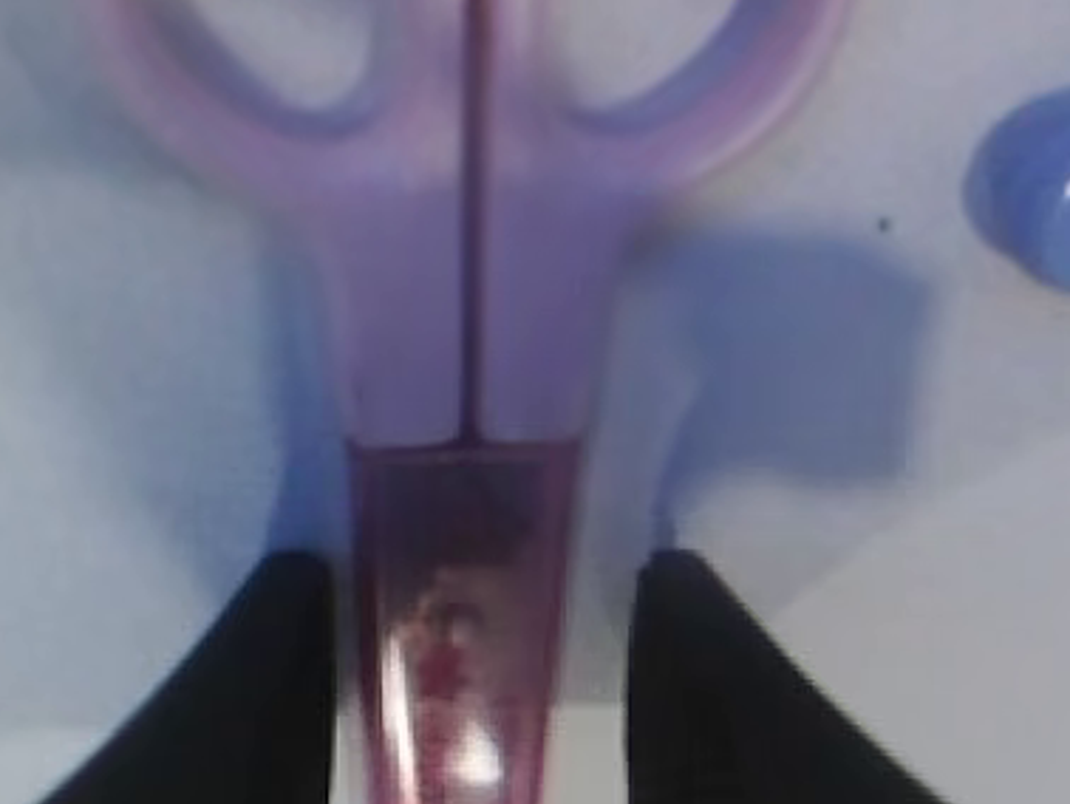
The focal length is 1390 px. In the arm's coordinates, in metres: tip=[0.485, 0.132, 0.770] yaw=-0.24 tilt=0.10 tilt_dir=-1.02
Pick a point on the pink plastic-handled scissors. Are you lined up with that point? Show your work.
Pink plastic-handled scissors: pixel (462, 360)
Going straight down, the gripper lands at: (485, 695)
Offset right in the picture: about -0.002 m
Offset up in the picture: about 0.033 m
Picture right, in the arm's axes = (cos(yaw), sin(yaw)) = (cos(-0.24), sin(-0.24)) = (0.971, -0.238)
Picture up, in the arm's axes = (-sin(yaw), cos(yaw)) = (0.238, 0.971)
Move = offset right * picture right + offset up * picture up = -0.002 * (0.971, -0.238) + 0.033 * (0.238, 0.971) = (0.006, 0.033) m
Goal = tip + move = (0.485, 0.132) + (0.006, 0.033) = (0.491, 0.165) m
Distance to move = sqrt(0.006^2 + 0.033^2) = 0.034 m
Lined up (within 0.02 m)? 0.034 >= 0.02, so no
